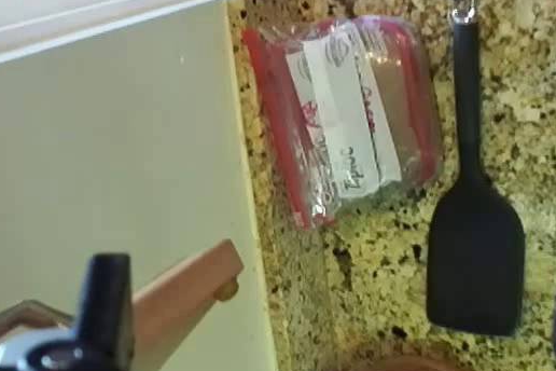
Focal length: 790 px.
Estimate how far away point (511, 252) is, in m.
0.77
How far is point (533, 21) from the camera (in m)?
0.69
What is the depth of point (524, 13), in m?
0.69
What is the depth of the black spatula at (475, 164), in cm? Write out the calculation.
Real span ≈ 31.5 cm
Endpoints: (475, 13), (475, 332)
Apparent span = 332 - 13 = 319 px
Depth = focal length · real span / apparent span = 790 · 31.5 / 319 = 78.0 cm
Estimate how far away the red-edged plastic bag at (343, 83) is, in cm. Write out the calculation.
Real span ≈ 17.1 cm
Endpoints: (327, 20), (373, 193)
Apparent span = √((373 - 327)² + (193 - 20)²) = 179 px
Depth = focal length · real span / apparent span = 790 · 17.1 / 179 = 75.5 cm
